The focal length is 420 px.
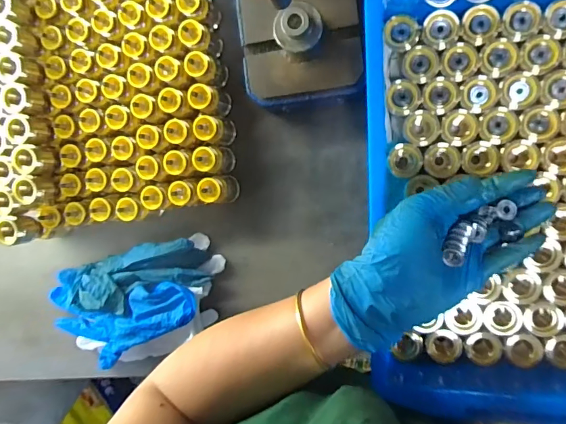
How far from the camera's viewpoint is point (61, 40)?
46.0 cm

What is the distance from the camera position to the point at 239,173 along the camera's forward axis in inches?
18.59

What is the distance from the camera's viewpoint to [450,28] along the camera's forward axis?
1.134ft

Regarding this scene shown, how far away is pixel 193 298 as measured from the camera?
1.510 feet

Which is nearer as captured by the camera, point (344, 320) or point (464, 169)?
point (344, 320)

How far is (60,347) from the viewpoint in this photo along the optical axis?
0.529 meters

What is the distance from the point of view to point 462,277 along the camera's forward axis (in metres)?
0.295

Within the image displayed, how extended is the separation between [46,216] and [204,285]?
19.2 cm

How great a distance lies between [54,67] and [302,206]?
30.4 cm

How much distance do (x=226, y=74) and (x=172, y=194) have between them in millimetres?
148

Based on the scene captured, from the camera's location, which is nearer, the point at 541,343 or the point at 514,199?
the point at 514,199

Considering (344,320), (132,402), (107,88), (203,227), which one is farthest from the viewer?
(203,227)

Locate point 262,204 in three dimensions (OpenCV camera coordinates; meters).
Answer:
(-0.022, -0.008, 0.466)

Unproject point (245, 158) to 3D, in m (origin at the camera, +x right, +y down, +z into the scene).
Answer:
(-0.042, -0.061, 0.471)

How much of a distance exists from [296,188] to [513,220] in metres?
0.213

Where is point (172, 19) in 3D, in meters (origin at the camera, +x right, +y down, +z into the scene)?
(-0.117, -0.204, 0.438)

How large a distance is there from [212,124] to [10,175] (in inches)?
8.68

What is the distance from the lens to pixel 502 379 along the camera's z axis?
0.369 m

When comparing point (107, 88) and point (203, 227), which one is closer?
point (107, 88)

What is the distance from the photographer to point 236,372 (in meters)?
0.329

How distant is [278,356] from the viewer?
0.310 metres

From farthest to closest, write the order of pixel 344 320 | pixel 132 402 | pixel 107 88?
pixel 107 88, pixel 132 402, pixel 344 320

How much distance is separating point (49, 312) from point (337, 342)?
1.296 feet
